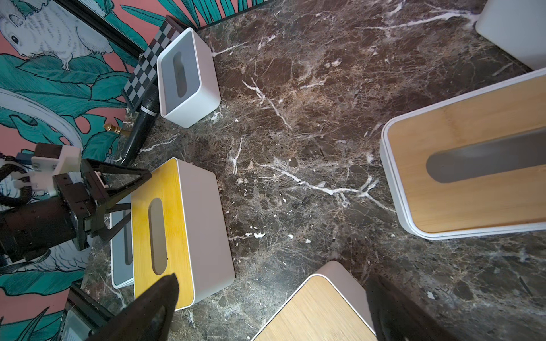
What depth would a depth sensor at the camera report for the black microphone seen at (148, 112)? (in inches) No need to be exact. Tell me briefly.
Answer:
Its depth is about 20in.
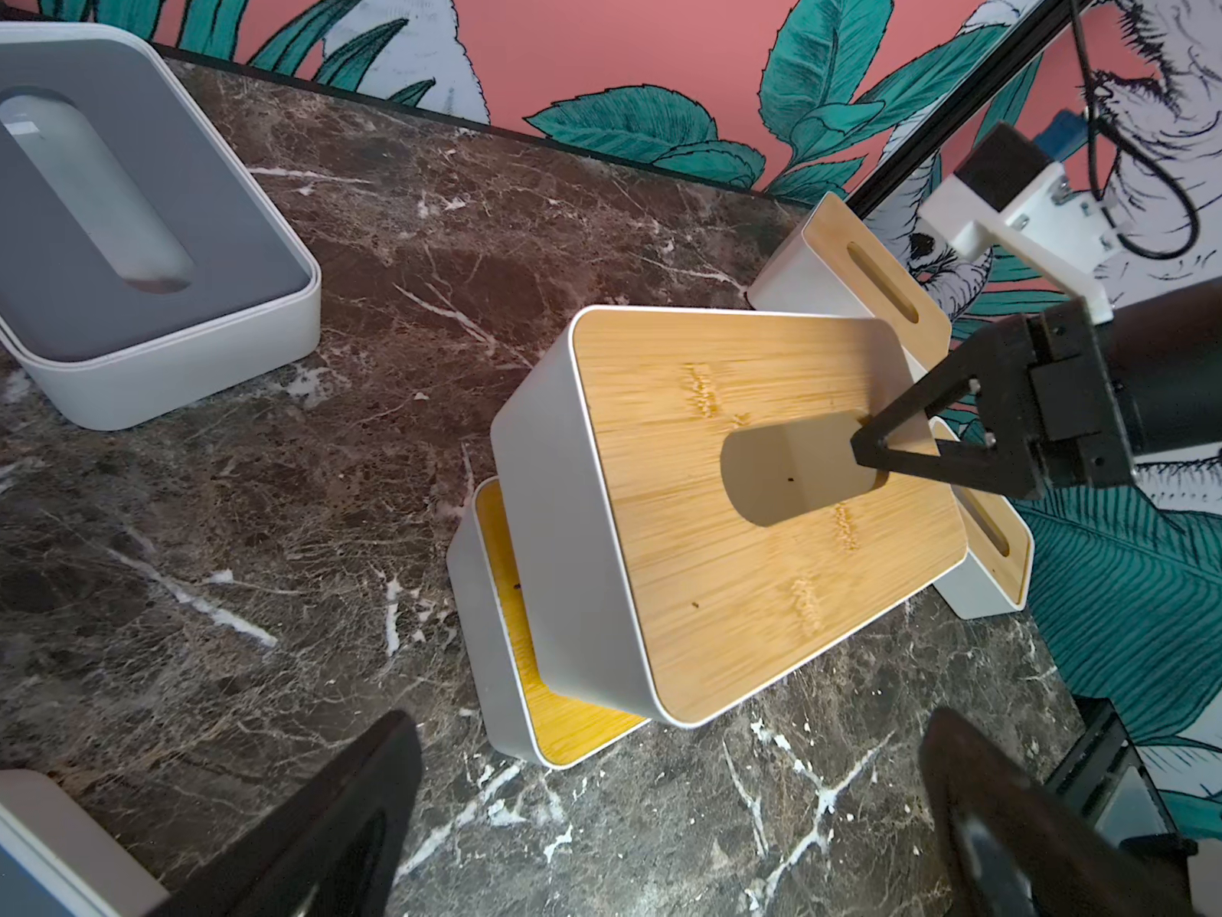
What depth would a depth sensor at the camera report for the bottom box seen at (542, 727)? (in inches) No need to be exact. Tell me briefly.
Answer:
Its depth is about 9in.
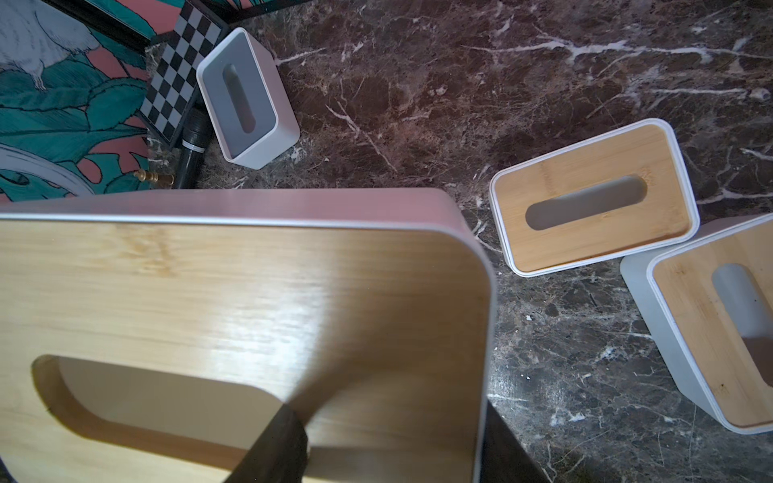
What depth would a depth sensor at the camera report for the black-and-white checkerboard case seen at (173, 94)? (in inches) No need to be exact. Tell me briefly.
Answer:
Its depth is about 21in.
